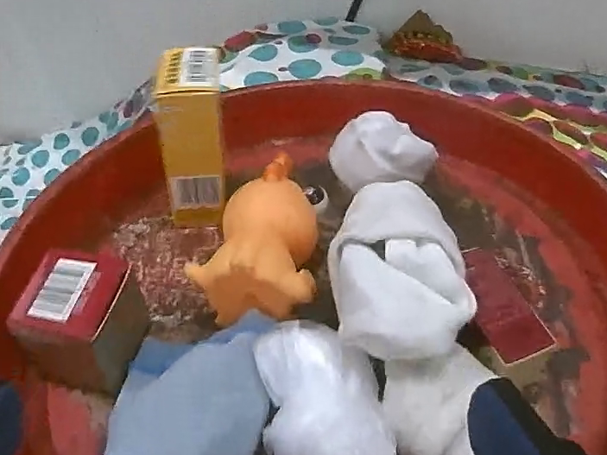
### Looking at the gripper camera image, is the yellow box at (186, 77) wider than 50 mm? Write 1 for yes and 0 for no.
0

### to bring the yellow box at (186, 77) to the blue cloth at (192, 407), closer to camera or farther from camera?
closer

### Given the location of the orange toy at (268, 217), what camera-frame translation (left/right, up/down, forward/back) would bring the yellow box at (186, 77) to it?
right by 39 mm, down by 68 mm, back by 16 mm

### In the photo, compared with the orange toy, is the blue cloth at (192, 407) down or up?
down

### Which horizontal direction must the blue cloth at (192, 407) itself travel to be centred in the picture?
right

